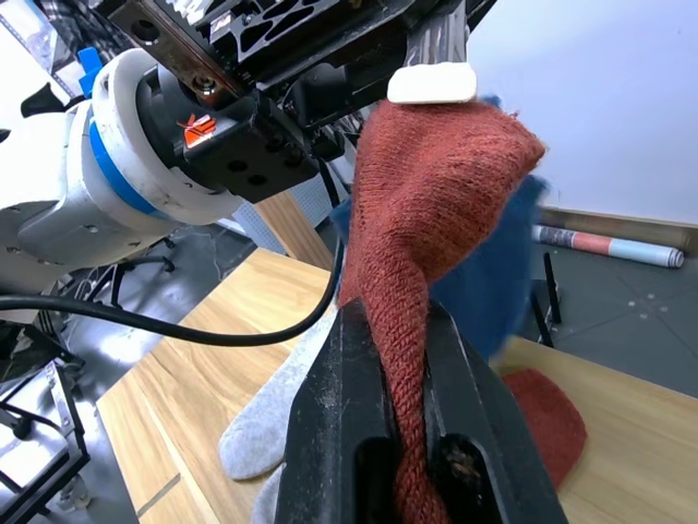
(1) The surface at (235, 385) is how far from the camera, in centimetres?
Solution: Around 45.1 centimetres.
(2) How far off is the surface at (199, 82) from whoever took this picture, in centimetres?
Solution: I'd say 12.4 centimetres.
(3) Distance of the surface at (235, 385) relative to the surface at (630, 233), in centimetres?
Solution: 108.3 centimetres or so.
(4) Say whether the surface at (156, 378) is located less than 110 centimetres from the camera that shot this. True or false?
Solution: true
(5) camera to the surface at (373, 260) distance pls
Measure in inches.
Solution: The depth is 3.0 inches.
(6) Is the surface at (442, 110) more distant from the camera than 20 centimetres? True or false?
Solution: false
